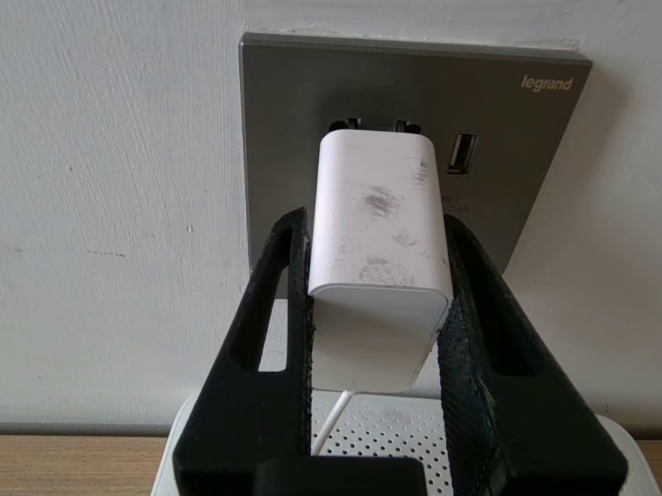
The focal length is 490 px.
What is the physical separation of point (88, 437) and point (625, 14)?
0.276 metres

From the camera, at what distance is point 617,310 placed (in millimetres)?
196

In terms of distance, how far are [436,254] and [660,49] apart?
0.087 metres

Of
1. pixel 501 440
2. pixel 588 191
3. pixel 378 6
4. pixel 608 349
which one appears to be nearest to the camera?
pixel 501 440

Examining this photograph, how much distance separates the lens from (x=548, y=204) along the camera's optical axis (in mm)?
161

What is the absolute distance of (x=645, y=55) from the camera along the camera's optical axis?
0.422 ft

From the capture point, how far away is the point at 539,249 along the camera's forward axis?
174 mm

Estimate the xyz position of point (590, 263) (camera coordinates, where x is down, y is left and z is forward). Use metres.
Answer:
(0.006, -0.095, 0.179)

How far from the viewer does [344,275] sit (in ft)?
0.326

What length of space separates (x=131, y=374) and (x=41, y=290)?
5.9cm

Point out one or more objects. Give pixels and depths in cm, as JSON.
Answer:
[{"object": "dark grey wall socket", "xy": [296, 121], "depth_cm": 13.1}, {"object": "white adapter", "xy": [378, 225], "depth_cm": 10.7}, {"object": "white router", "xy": [387, 437], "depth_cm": 21.5}]

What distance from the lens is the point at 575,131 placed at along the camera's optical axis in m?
0.143

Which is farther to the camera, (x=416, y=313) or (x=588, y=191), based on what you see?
(x=588, y=191)

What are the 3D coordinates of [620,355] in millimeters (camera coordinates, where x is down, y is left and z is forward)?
(48, -128, 217)

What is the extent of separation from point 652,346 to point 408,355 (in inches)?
6.10

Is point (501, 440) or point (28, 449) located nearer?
point (501, 440)

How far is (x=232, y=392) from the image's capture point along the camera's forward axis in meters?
0.078

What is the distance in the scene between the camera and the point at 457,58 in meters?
0.120
